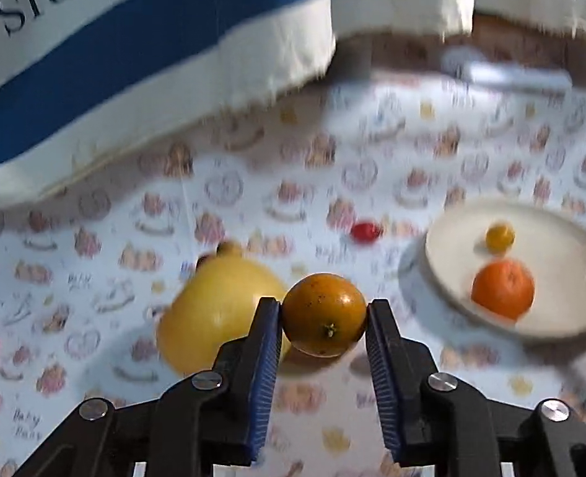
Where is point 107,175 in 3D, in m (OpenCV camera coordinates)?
(-0.177, -0.056, 0.327)

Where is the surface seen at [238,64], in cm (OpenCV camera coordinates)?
(-3.5, -10.8, 22.0)

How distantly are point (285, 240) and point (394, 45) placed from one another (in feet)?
0.877

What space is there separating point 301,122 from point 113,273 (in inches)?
9.44

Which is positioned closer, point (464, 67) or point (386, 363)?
point (386, 363)

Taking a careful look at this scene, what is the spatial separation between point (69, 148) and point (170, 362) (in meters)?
0.181

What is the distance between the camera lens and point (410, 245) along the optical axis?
367 millimetres

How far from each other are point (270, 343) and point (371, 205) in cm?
30.5

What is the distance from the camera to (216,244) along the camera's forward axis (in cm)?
37.6

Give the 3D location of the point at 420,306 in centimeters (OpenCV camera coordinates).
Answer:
(10.4, 5.7, 29.9)

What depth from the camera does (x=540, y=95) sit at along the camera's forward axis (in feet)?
1.096

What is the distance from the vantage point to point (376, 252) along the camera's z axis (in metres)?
0.364

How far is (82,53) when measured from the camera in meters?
0.229

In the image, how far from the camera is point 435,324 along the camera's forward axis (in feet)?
0.920

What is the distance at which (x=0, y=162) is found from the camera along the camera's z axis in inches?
9.61

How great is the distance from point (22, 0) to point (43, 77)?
0.224 ft

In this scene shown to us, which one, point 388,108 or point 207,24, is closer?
point 207,24

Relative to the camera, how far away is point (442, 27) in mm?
237

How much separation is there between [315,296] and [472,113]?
31.7 cm

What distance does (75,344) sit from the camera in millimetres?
283

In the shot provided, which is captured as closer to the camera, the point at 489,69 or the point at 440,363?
the point at 440,363

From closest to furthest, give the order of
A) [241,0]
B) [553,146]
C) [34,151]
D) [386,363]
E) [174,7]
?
[386,363], [241,0], [174,7], [34,151], [553,146]

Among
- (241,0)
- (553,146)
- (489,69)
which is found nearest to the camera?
(241,0)
